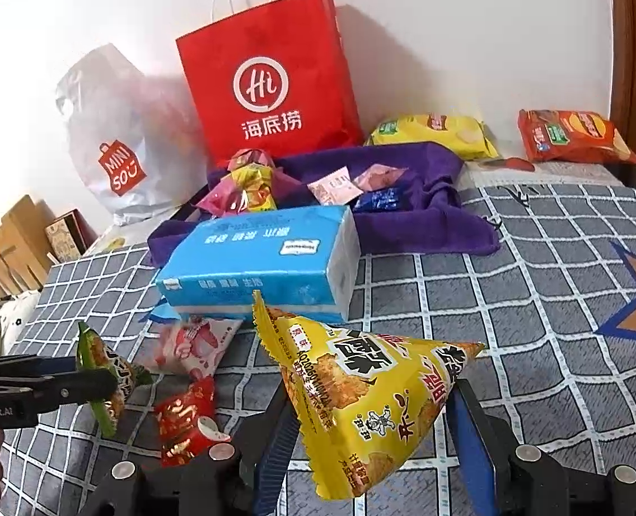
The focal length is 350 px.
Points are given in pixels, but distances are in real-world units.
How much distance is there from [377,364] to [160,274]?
23.4cm

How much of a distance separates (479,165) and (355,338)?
0.415 metres

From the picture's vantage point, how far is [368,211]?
34.8cm

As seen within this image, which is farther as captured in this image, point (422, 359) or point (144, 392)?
point (144, 392)

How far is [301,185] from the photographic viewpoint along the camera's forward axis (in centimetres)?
42.3

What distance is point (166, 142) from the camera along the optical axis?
0.500 m

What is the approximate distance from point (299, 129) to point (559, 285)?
388 millimetres

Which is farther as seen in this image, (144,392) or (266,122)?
(266,122)

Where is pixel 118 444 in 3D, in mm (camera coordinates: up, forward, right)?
(-129, 198, -156)

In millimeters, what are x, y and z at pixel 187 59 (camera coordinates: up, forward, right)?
(297, 427, -205)

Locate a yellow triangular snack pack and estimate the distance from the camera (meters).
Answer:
[368,387], 0.086 meters

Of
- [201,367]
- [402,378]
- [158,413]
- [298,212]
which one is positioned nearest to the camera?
[402,378]

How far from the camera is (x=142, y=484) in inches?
2.47

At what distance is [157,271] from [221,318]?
172 mm

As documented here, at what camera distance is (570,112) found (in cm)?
41.7

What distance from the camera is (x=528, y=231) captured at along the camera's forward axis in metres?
0.278

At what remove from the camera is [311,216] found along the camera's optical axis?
0.884 feet

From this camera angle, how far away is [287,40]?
39.1cm
